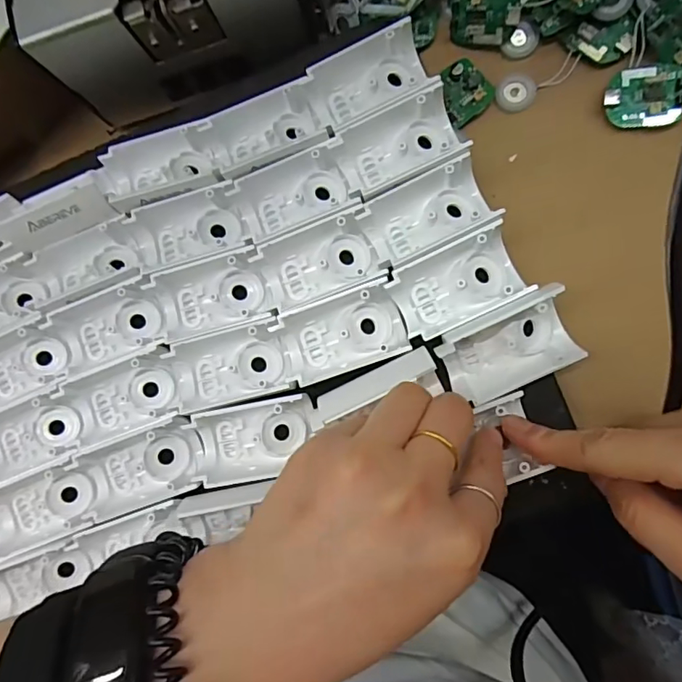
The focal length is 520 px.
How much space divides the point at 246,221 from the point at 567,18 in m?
0.188

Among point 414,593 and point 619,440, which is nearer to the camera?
point 414,593

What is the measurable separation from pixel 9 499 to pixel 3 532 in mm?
18

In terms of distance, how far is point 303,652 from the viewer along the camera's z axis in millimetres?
159

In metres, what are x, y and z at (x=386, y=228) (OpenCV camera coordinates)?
(0.022, -0.054, 0.250)

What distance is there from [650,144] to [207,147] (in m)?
0.221

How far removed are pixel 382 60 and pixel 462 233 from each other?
0.096m

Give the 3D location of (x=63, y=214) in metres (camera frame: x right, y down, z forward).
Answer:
(-0.132, -0.060, 0.249)

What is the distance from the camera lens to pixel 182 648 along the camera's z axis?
15.6cm

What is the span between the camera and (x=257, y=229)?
0.259 meters

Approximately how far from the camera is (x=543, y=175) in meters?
0.266

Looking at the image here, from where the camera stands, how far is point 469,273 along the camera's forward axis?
0.237 m

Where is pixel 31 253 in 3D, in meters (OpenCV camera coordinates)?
(-0.155, -0.044, 0.262)

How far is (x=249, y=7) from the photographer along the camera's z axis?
240 millimetres

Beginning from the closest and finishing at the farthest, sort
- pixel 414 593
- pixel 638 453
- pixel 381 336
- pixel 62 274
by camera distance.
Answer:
pixel 414 593
pixel 638 453
pixel 381 336
pixel 62 274

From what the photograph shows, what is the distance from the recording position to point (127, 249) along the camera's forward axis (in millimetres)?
268

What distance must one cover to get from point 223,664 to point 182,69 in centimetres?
26.3

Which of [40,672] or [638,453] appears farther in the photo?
[638,453]

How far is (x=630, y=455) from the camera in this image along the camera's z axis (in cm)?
18.5

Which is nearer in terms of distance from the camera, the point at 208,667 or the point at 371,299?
the point at 208,667

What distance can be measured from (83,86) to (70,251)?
0.082 metres

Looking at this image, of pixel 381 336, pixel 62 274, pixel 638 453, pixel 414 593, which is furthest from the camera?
pixel 62 274

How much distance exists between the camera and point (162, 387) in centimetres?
25.8
